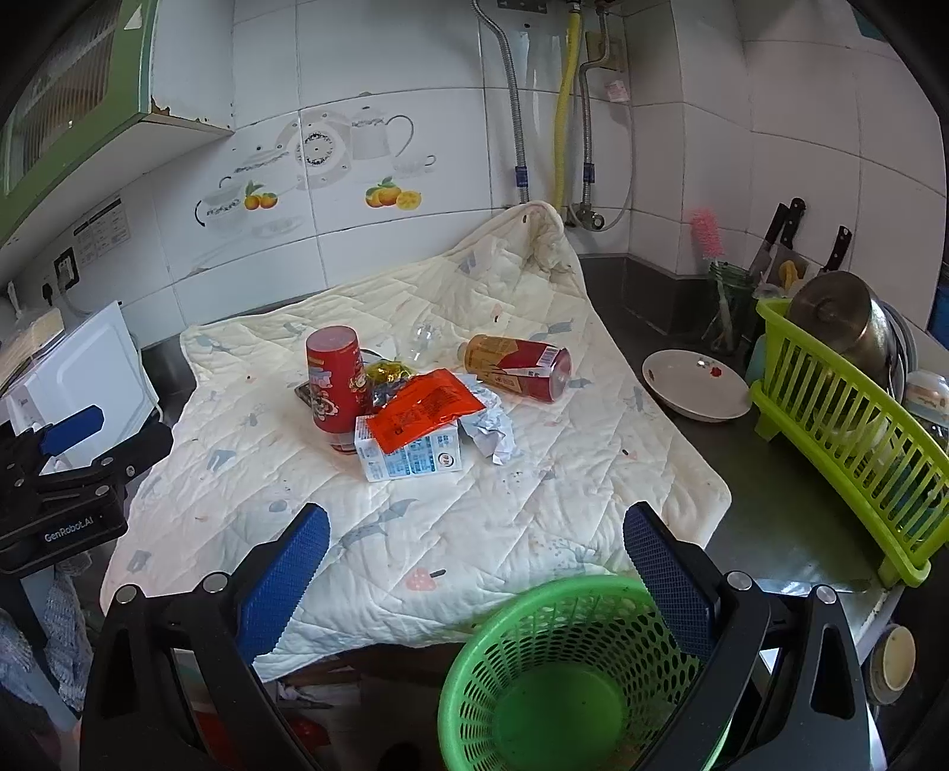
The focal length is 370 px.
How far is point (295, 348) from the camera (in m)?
0.626
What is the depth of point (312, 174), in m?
0.498
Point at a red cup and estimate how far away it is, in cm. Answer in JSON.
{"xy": [337, 376], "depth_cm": 36.0}
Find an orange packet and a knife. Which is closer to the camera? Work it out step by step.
Orange packet: at (436, 397), depth ~ 37.3 cm
Knife: at (763, 258), depth ~ 55.9 cm
Depths: 37.3 < 55.9
Closer to the camera: orange packet
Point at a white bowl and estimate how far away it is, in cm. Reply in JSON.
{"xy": [703, 389], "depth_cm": 49.2}
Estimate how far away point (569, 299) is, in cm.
59.5
